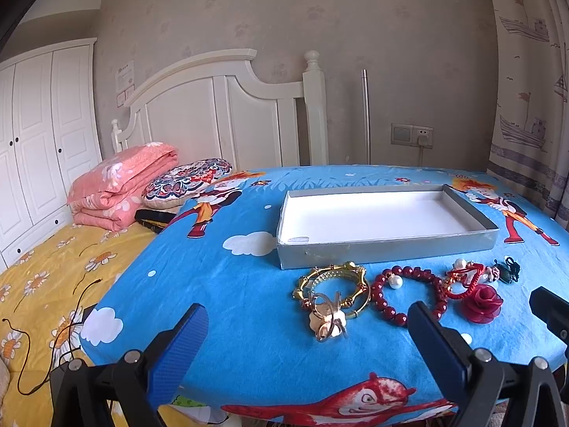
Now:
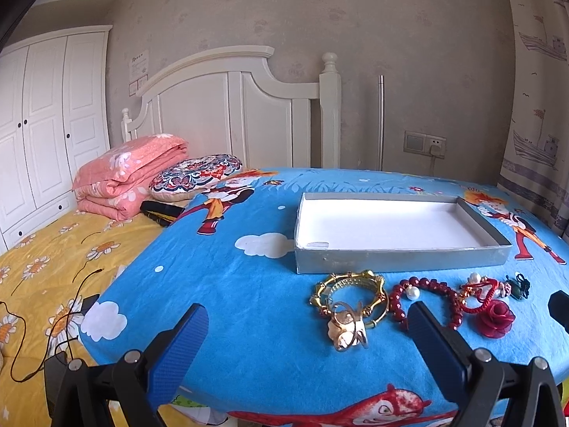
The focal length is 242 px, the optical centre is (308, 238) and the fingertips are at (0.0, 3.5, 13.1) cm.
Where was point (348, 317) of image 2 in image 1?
[329, 308]
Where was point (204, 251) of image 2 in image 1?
[194, 254]
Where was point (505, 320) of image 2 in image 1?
[492, 304]
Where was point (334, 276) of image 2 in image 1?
[317, 269]
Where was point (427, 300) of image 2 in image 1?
[411, 289]
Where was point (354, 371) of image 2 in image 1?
[335, 361]
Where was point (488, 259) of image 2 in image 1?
[474, 244]
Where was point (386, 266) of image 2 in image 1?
[368, 257]
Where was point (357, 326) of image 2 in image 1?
[335, 315]
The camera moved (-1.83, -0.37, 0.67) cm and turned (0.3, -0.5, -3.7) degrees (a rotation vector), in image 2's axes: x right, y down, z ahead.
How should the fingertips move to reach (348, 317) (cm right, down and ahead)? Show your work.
Same point in image 1: (329, 308)
Lens distortion: too large to triangulate
Depth ~ 19.2 cm
Right of the camera ~ 3.4 cm
Down from the camera ~ 6.6 cm
From the fingertips = (right, down, depth) - fingertips = (3.4, 6.6, 19.2) - (0.0, 3.5, 13.1) = (3.4, 3.1, 6.1) cm
Is that point where the fingertips would close? no
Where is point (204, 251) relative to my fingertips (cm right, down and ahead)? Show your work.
Same point in image 1: (194, 254)
Lens distortion: small
Corrected for the turn = (194, 254) rotated by (-0.3, 0.5, 3.7) degrees = (196, 248)
Parallax in x = 196 - 204 = -8 px, too small to triangulate
Depth ~ 30.6 cm
Right of the camera ~ -14.0 cm
Down from the camera ~ 1.9 cm
From the fingertips = (right, down, depth) - fingertips = (-14.0, 1.9, 30.6) - (0.0, 3.5, 13.1) = (-14.0, -1.6, 17.5) cm
Is that point where the fingertips would close? no
